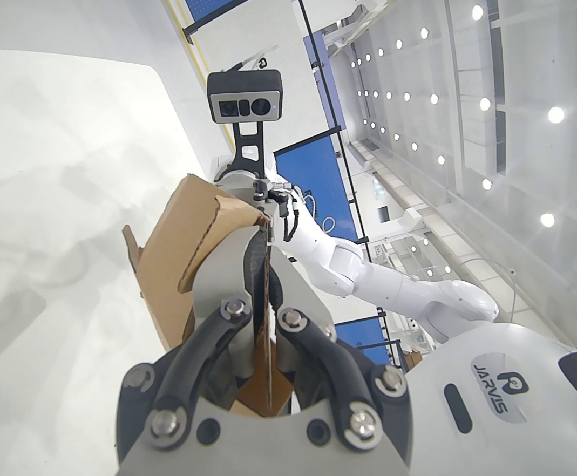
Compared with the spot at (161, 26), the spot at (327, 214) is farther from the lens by 1.22 m.
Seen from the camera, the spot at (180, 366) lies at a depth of 0.07 m.
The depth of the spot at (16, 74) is 0.26 m.
